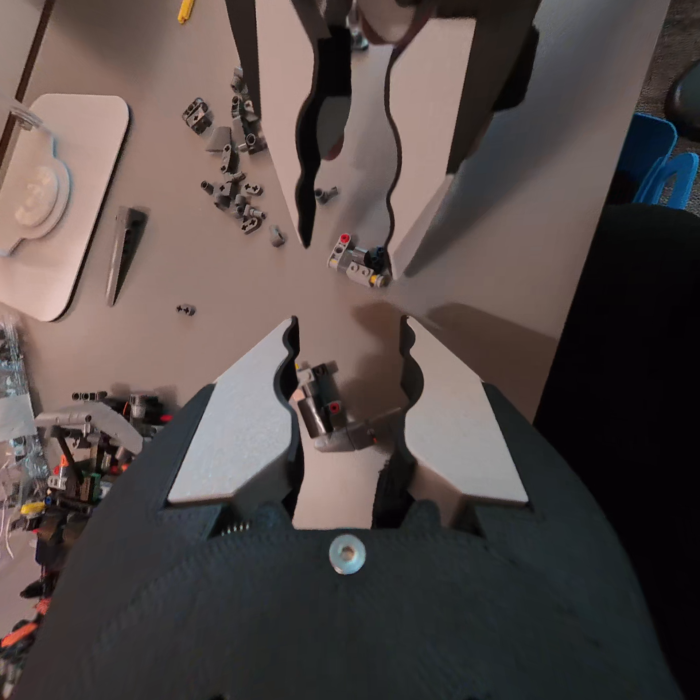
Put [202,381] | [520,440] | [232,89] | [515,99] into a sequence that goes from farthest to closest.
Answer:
1. [232,89]
2. [202,381]
3. [515,99]
4. [520,440]

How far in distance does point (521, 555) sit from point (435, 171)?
0.396 feet

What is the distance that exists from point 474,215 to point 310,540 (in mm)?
184

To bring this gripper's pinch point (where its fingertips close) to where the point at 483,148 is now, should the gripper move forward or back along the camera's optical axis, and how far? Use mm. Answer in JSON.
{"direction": "forward", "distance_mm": 23}

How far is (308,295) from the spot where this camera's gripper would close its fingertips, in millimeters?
61

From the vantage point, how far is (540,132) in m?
0.17

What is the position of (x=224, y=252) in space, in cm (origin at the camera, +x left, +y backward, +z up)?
(9.7, -22.7, 7.5)

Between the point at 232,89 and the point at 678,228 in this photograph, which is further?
the point at 232,89

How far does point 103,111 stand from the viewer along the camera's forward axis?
28.5 centimetres

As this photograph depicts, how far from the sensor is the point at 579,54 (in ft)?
0.54

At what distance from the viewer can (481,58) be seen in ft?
0.28

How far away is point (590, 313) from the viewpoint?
0.15 metres

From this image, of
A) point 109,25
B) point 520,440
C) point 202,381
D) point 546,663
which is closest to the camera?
point 546,663

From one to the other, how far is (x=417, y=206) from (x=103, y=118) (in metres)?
0.35

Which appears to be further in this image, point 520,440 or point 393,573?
point 520,440

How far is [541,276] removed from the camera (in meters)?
0.16

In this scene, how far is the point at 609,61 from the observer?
0.522 ft

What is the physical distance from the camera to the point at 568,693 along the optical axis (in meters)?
0.04

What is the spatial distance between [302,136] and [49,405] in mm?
326

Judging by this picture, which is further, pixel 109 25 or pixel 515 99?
pixel 109 25

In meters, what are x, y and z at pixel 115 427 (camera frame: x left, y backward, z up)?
(0.158, -0.198, -0.053)

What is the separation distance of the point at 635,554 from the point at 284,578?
18.8 centimetres

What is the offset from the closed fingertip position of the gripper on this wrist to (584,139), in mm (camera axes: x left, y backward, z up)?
(-127, -7, 99)

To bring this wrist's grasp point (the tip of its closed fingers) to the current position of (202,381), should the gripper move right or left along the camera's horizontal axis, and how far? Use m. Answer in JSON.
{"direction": "left", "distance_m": 0.111}

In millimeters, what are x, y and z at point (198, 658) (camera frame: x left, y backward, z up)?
(20, -39, -41)

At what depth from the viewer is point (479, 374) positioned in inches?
6.44

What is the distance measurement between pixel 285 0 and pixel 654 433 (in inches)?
9.09
